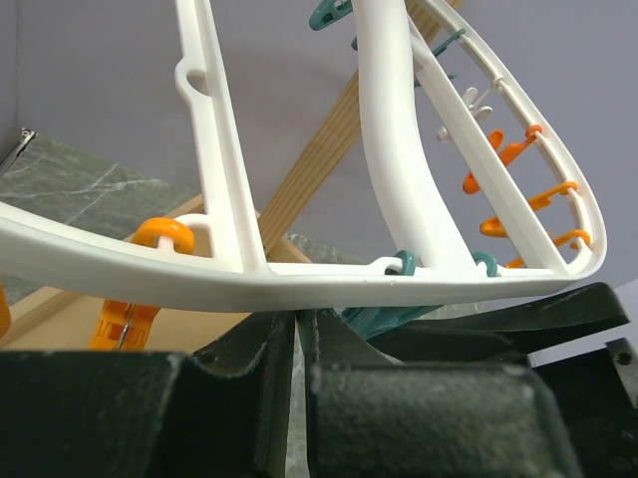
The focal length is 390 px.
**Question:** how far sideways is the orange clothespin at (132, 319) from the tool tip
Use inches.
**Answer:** left 1.6 inches

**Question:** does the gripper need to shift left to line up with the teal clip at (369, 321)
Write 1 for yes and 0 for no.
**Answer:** 0

